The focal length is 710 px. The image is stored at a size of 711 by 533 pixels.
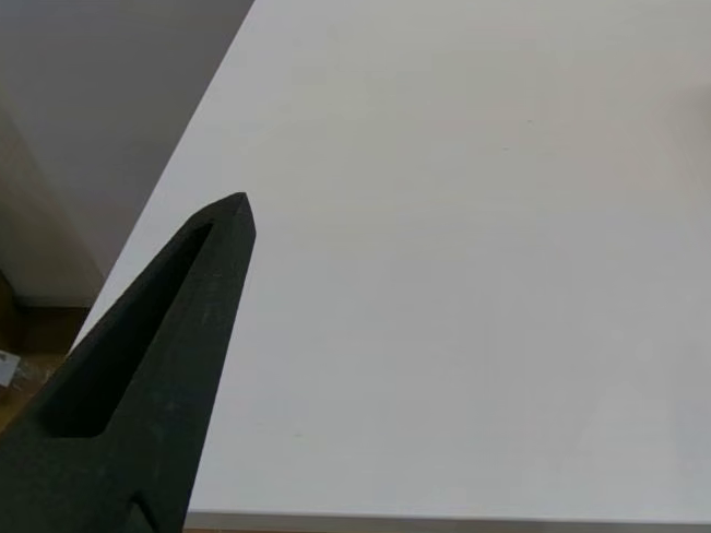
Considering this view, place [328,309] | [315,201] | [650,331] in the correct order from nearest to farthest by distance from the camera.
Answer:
[650,331] → [328,309] → [315,201]

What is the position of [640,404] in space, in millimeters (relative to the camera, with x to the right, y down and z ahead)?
(128, 63, 302)

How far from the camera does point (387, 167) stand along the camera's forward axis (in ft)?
1.434

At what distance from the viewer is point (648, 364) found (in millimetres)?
316

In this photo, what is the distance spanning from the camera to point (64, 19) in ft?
2.747

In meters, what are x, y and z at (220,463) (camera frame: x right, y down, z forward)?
(-0.056, 0.084, 0.316)

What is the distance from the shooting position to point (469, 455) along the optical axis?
0.300 metres

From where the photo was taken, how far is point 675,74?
472 mm

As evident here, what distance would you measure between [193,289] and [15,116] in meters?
0.977

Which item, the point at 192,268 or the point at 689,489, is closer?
the point at 192,268

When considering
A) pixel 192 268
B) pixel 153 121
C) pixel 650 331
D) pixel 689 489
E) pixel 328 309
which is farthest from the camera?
pixel 153 121

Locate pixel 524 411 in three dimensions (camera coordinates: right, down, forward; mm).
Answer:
(76, 65, 310)

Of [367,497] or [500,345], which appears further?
[500,345]

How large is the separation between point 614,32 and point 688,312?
0.925 ft

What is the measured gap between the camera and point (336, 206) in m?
0.419

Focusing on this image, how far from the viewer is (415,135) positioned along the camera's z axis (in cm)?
45.7

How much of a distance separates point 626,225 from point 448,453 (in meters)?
0.171

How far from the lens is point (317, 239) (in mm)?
402

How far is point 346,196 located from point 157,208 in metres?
0.110

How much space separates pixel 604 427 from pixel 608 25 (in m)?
0.358

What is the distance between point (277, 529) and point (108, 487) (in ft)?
0.809

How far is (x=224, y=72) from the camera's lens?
533mm

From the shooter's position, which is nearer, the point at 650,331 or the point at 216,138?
the point at 650,331
